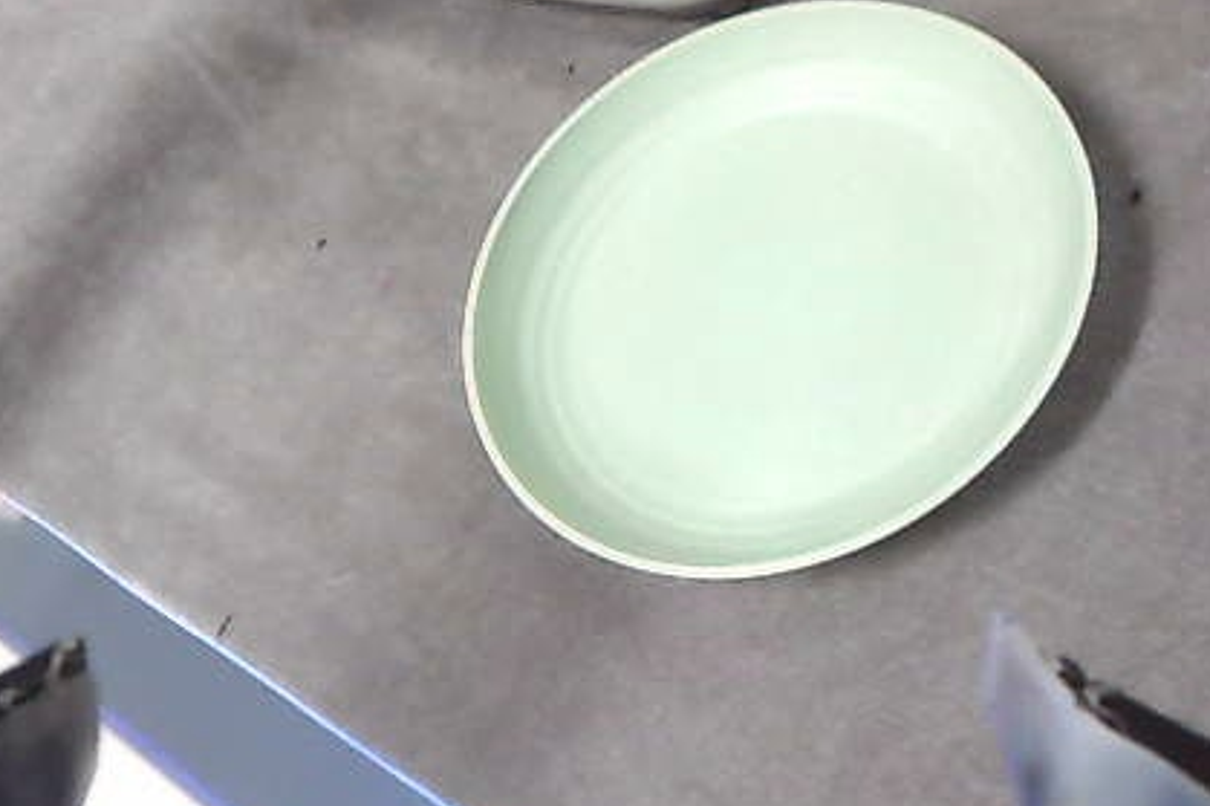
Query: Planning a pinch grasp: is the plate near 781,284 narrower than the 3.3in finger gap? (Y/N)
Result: N
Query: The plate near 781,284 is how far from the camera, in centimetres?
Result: approx. 41.3cm
